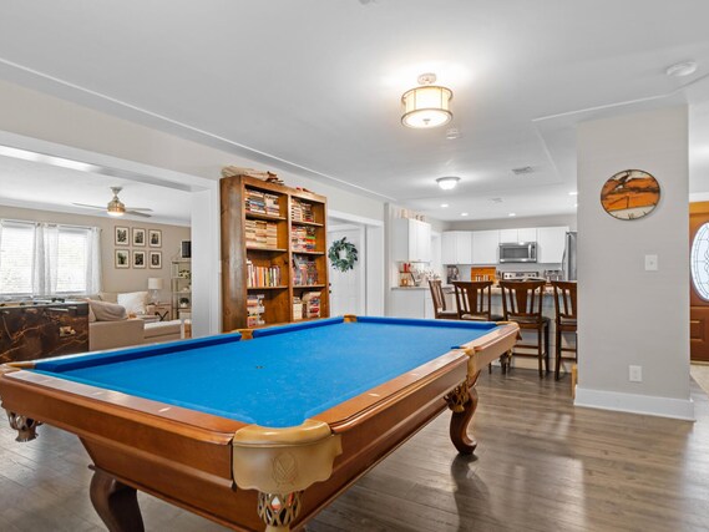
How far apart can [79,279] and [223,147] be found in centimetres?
545

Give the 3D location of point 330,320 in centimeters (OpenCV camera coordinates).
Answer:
(-18, 40, 315)

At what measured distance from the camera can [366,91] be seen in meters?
2.99

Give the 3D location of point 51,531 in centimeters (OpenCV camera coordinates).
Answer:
(-132, 116, 182)

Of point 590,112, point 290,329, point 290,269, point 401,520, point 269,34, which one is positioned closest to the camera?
point 401,520

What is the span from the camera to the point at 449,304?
7870 mm

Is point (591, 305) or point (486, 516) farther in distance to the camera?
point (591, 305)

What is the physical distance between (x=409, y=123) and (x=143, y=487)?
101 inches

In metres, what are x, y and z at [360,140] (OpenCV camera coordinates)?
(0.05, -1.19, 4.06)

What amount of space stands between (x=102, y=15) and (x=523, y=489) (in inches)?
124

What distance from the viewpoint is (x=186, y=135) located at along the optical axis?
375 cm

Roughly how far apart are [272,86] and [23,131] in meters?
1.68

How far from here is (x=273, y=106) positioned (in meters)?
3.23

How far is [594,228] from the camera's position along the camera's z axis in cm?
363

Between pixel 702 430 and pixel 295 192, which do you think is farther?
pixel 295 192

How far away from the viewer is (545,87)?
9.81 ft

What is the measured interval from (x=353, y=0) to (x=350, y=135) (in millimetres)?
1915

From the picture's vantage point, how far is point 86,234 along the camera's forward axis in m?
7.89

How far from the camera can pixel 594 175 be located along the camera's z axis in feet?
11.9

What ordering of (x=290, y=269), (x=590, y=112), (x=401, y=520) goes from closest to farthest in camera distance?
1. (x=401, y=520)
2. (x=590, y=112)
3. (x=290, y=269)

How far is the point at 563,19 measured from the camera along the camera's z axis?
2.20m

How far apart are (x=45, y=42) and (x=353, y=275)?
227 inches

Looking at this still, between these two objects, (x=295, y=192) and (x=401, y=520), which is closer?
(x=401, y=520)
